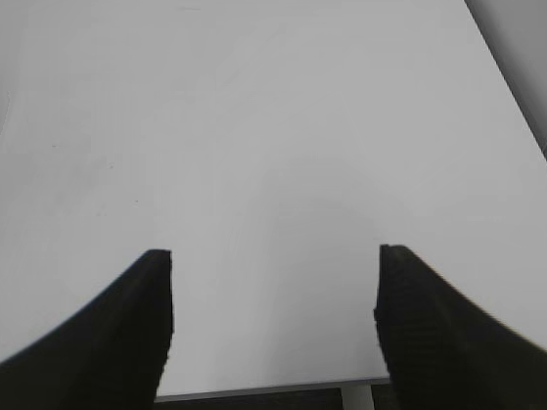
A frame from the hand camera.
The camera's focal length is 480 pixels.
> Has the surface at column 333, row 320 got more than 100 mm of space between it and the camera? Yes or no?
Yes.
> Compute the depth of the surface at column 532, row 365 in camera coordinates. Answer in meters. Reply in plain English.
The distance from the camera to the surface at column 532, row 365 is 0.071 m.
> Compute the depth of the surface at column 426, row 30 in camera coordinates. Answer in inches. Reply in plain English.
Relative to the camera, the surface at column 426, row 30 sits at a depth of 20.8 in.
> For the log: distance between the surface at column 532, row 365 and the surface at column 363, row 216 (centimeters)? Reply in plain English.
distance from the surface at column 532, row 365 to the surface at column 363, row 216 is roughly 33.0 cm
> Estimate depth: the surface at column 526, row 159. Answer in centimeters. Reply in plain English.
The surface at column 526, row 159 appears at a camera distance of 42.2 cm.
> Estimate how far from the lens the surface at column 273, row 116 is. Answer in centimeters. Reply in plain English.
The surface at column 273, row 116 has a depth from the camera of 46.7 cm.
